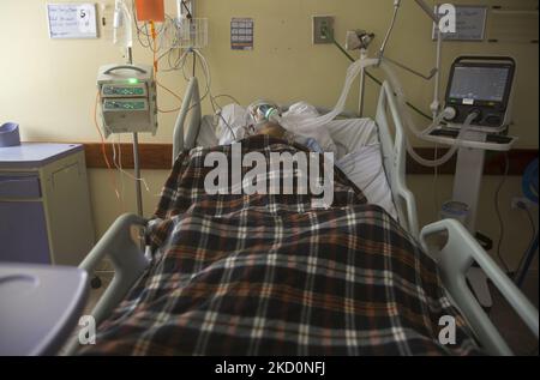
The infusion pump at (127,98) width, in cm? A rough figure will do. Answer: About 30 centimeters, judging by the image.
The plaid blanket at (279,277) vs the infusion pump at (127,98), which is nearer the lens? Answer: The plaid blanket sits closer.
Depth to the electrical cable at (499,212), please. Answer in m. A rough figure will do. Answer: 2.71 meters or so.
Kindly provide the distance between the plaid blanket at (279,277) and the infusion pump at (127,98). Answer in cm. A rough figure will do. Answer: I get 128 centimeters.
